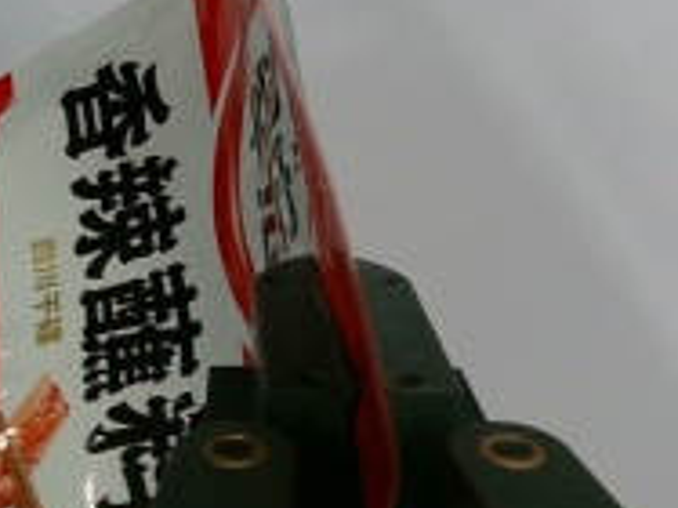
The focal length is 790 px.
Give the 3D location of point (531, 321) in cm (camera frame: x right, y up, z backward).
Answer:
(5.4, -1.9, -23.1)

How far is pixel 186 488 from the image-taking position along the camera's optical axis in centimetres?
6.5

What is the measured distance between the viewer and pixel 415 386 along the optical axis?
0.082m

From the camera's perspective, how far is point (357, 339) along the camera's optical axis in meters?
0.088

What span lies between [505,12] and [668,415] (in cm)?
14.1

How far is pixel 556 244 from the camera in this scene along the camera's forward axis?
9.54 inches

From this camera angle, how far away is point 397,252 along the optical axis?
23.4 centimetres

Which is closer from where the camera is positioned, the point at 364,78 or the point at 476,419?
the point at 476,419

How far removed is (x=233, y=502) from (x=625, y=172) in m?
0.220

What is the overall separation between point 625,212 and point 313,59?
10.8 centimetres

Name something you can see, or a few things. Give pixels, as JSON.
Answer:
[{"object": "packet", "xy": [88, 255]}]

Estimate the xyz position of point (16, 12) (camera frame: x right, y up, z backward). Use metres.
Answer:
(-0.108, 0.081, -0.254)

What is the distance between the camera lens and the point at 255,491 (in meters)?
0.065

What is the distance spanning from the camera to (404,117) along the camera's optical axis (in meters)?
0.255

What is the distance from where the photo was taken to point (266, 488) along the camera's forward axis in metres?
0.066

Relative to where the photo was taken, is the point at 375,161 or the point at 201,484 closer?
the point at 201,484

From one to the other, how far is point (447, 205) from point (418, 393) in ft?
0.553

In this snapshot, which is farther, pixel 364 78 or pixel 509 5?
pixel 509 5
